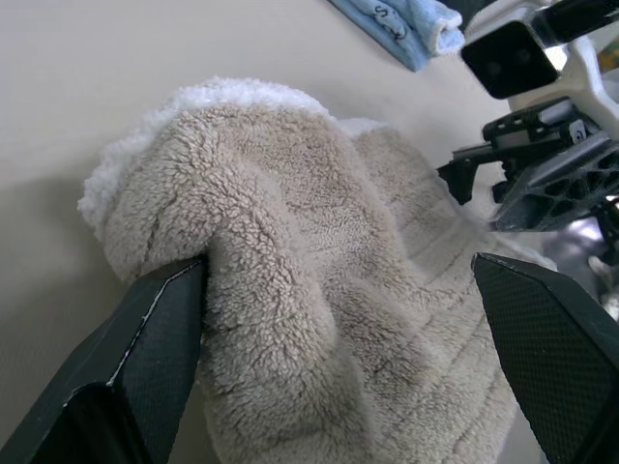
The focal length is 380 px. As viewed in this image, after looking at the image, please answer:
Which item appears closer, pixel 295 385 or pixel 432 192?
pixel 295 385

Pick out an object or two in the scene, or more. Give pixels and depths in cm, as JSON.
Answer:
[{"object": "towel", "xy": [318, 291], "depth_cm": 9.3}]

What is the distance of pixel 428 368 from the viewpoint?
0.111 m

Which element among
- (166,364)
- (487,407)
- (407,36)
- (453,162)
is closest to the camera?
(166,364)

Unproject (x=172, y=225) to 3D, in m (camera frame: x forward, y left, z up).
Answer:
(0.085, 0.032, 0.002)

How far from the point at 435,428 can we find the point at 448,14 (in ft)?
1.467

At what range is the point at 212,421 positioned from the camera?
0.086 metres

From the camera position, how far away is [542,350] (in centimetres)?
7.3

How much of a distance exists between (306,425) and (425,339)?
5.2cm

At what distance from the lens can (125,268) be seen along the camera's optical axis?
0.304 feet

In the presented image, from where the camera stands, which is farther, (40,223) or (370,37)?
(370,37)

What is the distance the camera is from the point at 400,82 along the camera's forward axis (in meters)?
0.390

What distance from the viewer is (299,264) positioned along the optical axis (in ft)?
0.299

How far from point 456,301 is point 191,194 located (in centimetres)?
11.0

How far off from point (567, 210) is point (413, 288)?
89mm

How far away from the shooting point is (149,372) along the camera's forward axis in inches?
2.54

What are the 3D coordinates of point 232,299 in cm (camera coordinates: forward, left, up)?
(8.6, 1.9, -1.5)

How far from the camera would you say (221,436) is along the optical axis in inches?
3.38
